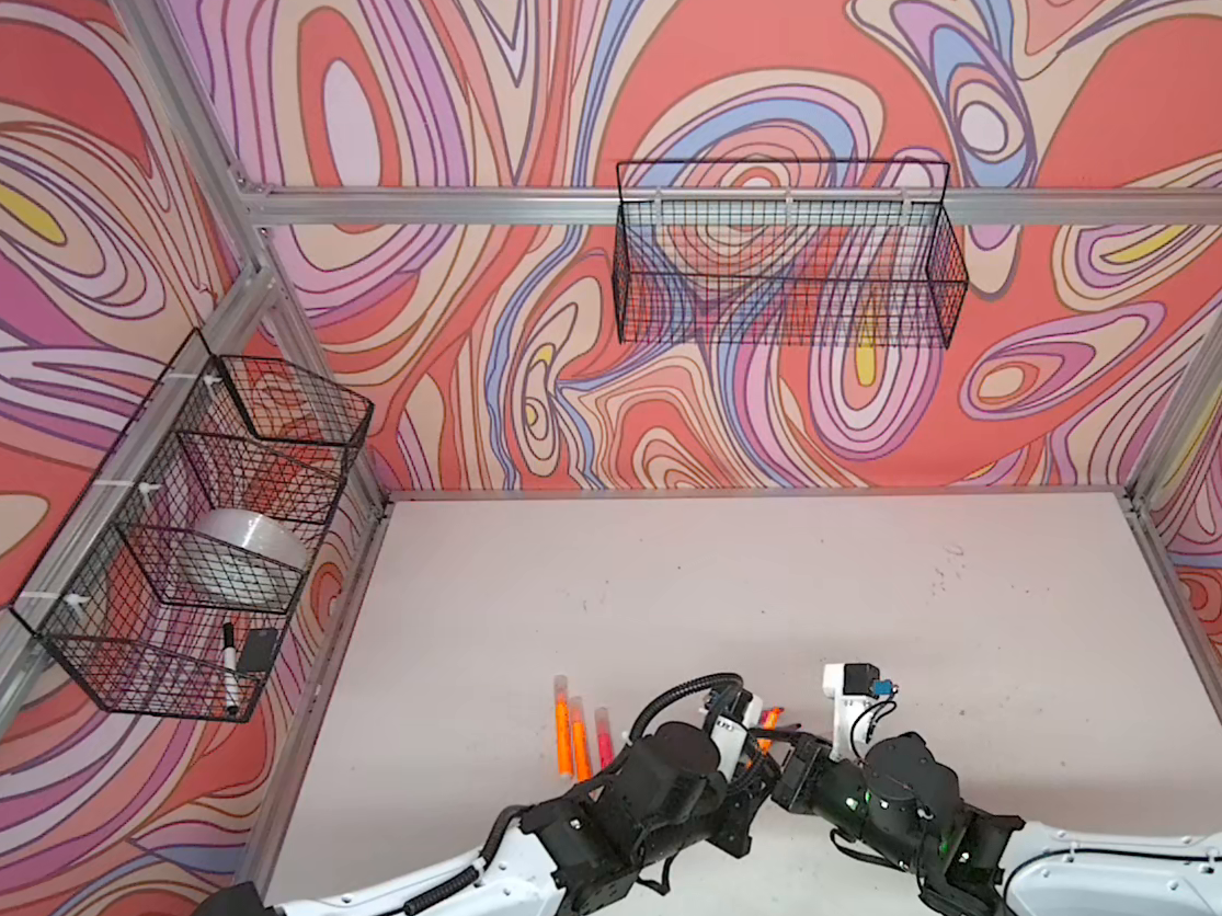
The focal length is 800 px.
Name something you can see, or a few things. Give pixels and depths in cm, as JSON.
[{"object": "white tape roll", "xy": [253, 540], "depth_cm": 74.5}]
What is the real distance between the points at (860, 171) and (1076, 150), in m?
0.24
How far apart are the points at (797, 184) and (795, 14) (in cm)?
17.1
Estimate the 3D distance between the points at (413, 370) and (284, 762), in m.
0.54
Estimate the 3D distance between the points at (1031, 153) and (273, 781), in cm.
116.4
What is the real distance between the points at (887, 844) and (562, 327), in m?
0.76
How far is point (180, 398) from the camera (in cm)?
78.5
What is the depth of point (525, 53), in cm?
82.8
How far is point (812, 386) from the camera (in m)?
1.16
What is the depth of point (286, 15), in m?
0.79
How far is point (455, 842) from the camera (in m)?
0.55
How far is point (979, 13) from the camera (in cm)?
82.0
